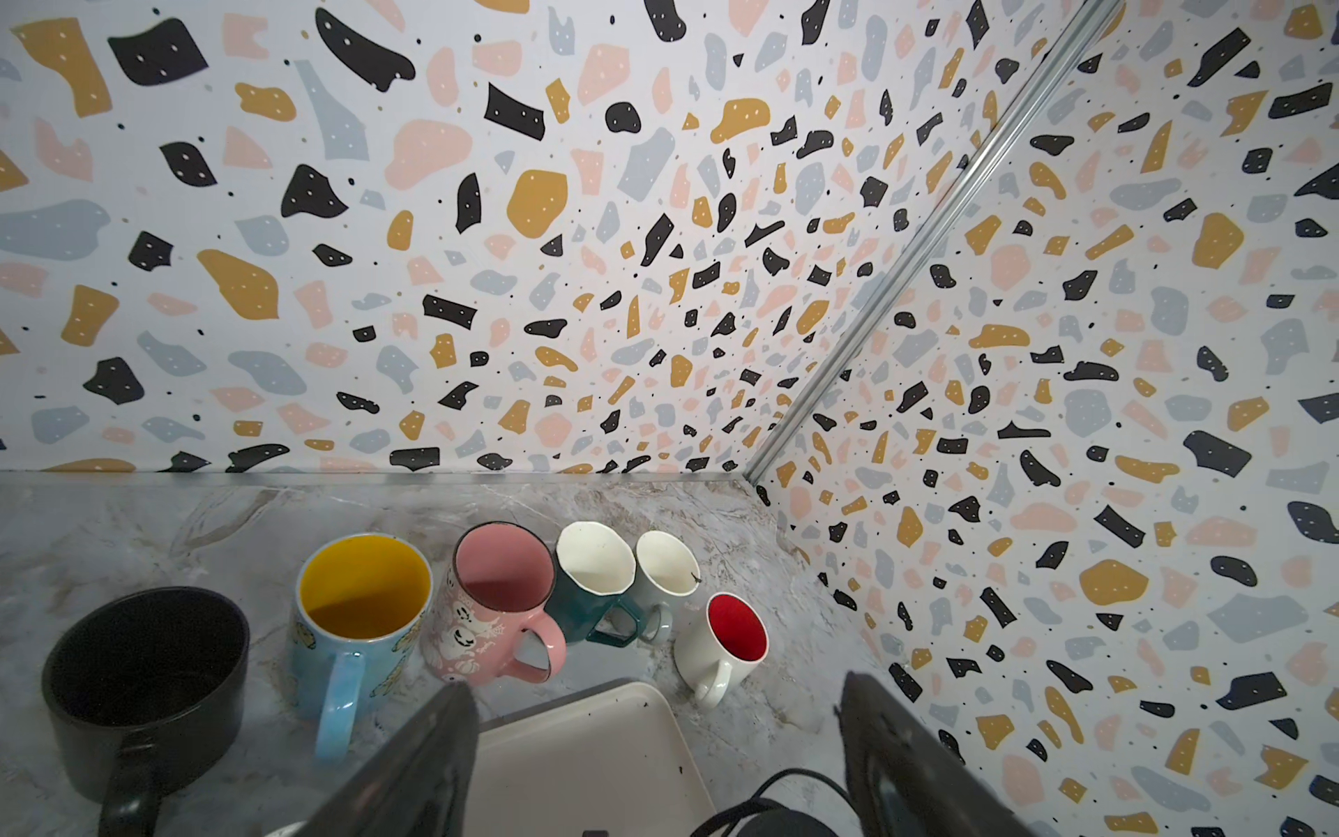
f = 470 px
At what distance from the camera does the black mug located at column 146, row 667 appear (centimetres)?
31.1 cm

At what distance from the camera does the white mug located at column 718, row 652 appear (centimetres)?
50.5 cm

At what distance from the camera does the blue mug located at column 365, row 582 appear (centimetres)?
37.6 cm

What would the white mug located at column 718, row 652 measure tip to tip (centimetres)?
11.1 cm

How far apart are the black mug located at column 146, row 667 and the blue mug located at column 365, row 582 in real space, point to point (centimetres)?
12.8 cm

